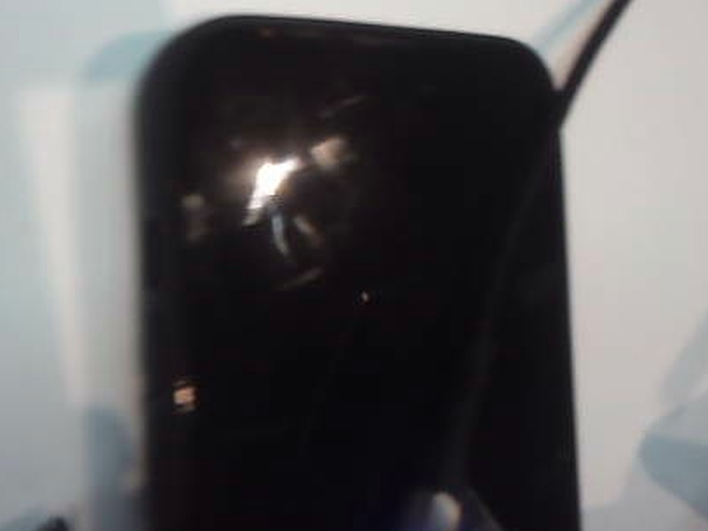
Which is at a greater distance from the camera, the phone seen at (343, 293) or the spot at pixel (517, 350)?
the spot at pixel (517, 350)

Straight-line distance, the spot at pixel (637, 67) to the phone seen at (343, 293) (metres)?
~0.104 metres

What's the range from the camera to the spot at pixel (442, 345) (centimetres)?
~13.0 centimetres

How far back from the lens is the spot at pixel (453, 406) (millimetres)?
~131 millimetres

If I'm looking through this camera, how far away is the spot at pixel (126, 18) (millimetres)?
~109 millimetres

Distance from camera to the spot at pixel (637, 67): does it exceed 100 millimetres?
yes

